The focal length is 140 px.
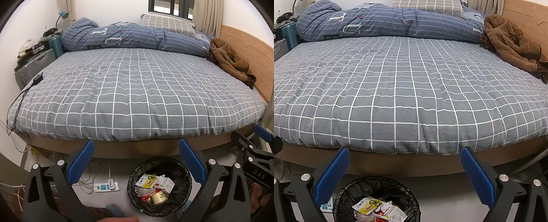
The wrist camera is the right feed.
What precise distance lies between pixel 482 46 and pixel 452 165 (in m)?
0.984

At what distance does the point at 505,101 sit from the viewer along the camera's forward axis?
0.348m

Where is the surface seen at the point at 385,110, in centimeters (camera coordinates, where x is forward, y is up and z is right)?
(28.9, 0.1, -5.3)

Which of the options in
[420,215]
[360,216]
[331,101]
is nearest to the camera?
[331,101]

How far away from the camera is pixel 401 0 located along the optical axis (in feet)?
2.985

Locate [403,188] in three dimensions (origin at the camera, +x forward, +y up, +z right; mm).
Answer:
(407, -256, -23)

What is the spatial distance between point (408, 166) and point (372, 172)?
126 millimetres

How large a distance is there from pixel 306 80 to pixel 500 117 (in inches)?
24.30

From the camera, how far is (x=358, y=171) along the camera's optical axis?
1.315 ft

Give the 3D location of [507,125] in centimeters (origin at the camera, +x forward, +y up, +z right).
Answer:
(30.2, -4.0, 26.0)

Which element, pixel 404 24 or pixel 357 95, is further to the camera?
pixel 404 24

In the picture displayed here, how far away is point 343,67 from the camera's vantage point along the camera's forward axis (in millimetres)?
450

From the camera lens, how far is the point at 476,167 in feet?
0.270

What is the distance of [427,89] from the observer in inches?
14.09

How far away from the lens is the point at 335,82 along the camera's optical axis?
376mm

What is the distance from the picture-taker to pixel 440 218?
513mm

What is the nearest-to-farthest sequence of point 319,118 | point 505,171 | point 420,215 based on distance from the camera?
1. point 319,118
2. point 420,215
3. point 505,171

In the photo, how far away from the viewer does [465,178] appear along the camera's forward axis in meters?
0.670

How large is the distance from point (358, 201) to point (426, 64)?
23.95 inches

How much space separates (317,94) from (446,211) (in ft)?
2.412

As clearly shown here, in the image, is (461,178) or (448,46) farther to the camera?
(448,46)

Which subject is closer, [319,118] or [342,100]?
[319,118]

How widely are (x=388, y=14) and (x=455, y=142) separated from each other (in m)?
0.918
